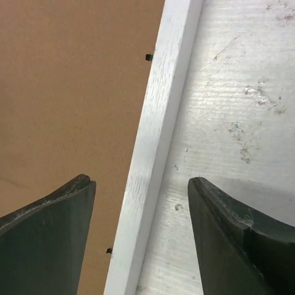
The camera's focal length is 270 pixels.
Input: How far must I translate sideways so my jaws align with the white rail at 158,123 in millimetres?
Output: right: 13 mm
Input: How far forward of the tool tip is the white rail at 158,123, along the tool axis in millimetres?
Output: 58 mm
